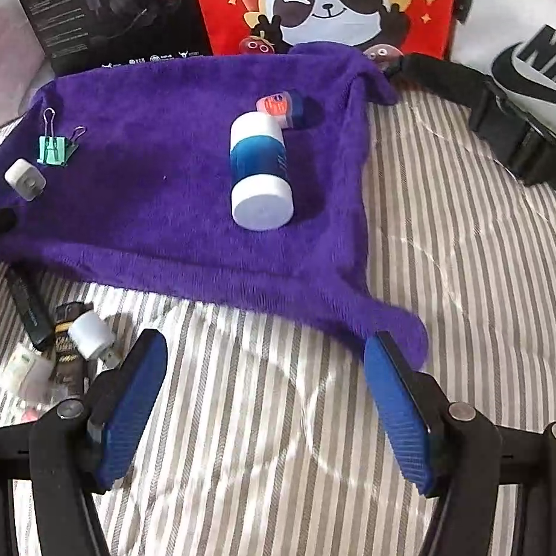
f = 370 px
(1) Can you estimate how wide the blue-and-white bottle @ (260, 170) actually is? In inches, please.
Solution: 1.3in
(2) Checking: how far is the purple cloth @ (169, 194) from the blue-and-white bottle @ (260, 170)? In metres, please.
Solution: 0.081m
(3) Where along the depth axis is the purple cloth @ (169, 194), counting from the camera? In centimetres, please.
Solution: 25.8cm
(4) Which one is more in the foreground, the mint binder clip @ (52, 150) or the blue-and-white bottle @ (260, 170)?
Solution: the blue-and-white bottle
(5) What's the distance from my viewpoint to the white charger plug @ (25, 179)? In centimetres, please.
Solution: 27.0cm
